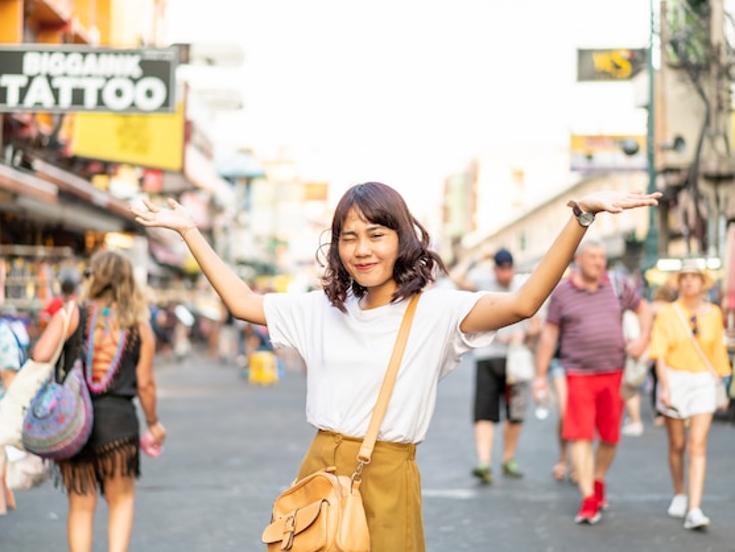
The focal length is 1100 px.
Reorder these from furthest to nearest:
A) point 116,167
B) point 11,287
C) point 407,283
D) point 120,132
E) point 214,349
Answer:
point 214,349, point 116,167, point 120,132, point 11,287, point 407,283

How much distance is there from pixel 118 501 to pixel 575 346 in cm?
351

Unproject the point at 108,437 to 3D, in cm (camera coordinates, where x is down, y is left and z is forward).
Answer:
(77, 124, 527)

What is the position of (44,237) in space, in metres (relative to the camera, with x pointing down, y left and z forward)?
(-0.87, 7.20, 24.49)

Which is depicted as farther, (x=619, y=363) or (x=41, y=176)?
(x=41, y=176)

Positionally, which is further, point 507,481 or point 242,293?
point 507,481

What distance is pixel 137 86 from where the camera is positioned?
39.0ft

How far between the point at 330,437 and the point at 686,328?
5038 millimetres

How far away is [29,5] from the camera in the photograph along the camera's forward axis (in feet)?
71.9

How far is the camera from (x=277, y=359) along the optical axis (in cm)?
2580

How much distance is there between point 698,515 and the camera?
6996 mm

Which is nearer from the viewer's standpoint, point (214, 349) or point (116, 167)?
point (116, 167)

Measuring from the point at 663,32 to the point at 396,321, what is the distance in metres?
26.0

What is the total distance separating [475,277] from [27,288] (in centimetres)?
876

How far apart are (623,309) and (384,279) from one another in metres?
5.16

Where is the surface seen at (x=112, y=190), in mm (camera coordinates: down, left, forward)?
(-2234, 6685, 28887)

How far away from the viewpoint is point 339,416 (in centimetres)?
301

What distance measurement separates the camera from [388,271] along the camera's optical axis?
3.06 metres

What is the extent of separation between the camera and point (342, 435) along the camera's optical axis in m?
3.00

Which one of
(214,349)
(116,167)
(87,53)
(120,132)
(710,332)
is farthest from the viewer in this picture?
(214,349)

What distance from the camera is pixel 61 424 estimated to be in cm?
505

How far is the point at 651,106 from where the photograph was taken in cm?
2170

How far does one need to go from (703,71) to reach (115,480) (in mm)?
22651
